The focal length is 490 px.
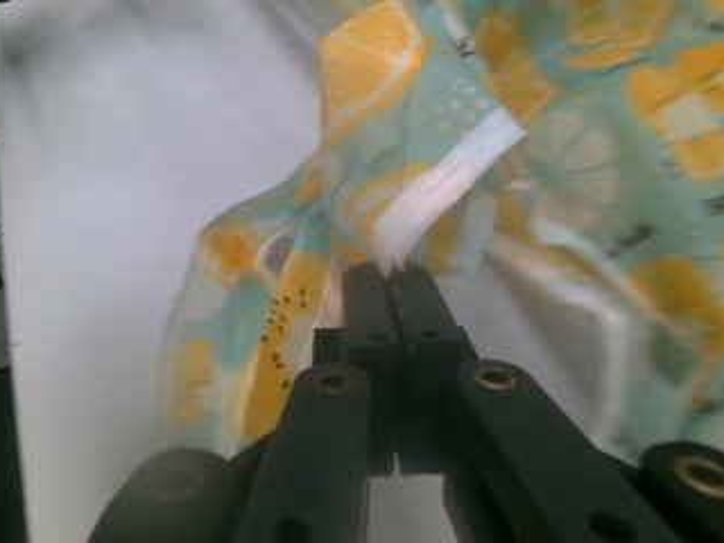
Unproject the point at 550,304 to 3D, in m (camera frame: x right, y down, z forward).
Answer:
(0.058, 0.010, 0.155)

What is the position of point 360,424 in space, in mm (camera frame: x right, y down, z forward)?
(0, 20, 63)

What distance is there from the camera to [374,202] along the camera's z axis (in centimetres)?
10.9

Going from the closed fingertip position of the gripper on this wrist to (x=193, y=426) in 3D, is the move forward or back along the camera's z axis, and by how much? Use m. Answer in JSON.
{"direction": "forward", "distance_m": 0.044}

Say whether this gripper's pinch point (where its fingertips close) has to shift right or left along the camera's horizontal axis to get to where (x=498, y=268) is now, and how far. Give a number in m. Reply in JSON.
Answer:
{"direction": "right", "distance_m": 0.042}

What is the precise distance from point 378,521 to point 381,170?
0.094 meters

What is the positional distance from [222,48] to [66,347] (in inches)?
7.24

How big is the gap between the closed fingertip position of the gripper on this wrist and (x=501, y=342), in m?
0.059

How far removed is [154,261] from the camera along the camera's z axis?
0.200m

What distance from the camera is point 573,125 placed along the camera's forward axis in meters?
0.188

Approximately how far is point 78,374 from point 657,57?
0.256m

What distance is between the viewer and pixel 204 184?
0.718ft

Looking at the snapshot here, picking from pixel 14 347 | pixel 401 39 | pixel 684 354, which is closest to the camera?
pixel 401 39

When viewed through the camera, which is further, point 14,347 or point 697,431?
point 14,347

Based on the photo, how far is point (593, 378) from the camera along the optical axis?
0.142m

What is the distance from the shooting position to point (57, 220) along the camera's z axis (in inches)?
8.86

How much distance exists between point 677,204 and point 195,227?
177 mm

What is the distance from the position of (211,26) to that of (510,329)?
9.97 inches

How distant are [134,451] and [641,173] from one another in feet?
0.637

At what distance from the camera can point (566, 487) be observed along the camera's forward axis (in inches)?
2.07

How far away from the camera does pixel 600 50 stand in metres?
0.206

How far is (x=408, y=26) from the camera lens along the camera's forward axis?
0.113m

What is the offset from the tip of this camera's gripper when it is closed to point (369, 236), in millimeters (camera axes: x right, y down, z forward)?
(-2, -16, -3)

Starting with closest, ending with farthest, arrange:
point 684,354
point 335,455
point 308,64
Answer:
point 335,455
point 684,354
point 308,64

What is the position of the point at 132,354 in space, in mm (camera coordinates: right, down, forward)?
(-86, 31, 179)

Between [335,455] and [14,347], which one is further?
[14,347]
